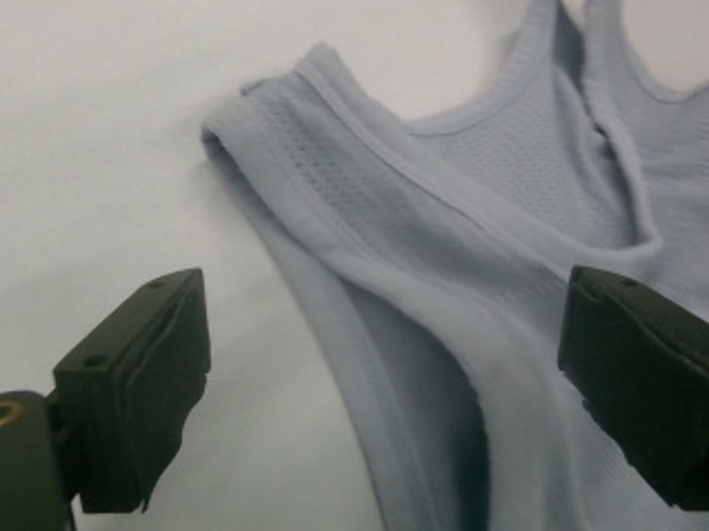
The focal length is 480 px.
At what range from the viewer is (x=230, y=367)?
0.432 feet

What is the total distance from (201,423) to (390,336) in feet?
0.20

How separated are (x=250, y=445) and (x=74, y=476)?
0.07 meters

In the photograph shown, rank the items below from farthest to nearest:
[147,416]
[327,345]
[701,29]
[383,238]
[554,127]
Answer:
[701,29] → [554,127] → [383,238] → [327,345] → [147,416]

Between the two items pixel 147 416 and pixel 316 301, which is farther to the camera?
pixel 316 301

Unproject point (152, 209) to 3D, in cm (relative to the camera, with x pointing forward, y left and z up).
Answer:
(14.4, 6.1, 1.7)

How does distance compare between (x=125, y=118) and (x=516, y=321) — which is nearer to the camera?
(x=125, y=118)

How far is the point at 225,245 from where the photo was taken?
0.15m

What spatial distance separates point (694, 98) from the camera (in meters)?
0.24

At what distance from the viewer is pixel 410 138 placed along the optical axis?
0.17 metres

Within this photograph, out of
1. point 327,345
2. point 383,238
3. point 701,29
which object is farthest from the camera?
point 701,29

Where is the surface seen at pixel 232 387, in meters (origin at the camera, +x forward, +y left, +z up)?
(0.130, 0.033, -0.033)

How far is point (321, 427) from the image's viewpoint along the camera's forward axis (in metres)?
0.13

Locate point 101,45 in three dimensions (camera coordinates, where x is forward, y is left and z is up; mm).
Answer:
(162, 87, 76)

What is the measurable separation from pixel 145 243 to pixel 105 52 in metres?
0.07

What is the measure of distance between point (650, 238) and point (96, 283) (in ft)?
0.69

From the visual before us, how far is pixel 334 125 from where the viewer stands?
0.504 ft

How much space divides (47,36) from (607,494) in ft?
0.78

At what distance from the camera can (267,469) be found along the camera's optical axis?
12.4cm

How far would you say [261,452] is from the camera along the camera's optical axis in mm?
125

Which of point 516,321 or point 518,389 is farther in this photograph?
point 516,321

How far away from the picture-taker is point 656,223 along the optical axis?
0.21 m

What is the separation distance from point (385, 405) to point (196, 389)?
63 millimetres
